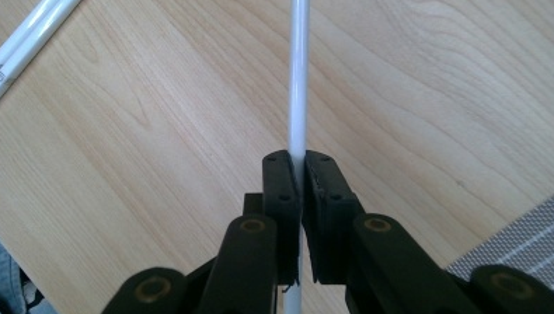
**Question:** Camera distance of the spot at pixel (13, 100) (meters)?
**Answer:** 0.181 meters

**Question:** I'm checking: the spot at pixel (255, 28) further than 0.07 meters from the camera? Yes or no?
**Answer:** yes

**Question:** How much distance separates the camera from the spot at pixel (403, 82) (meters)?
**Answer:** 0.158 meters

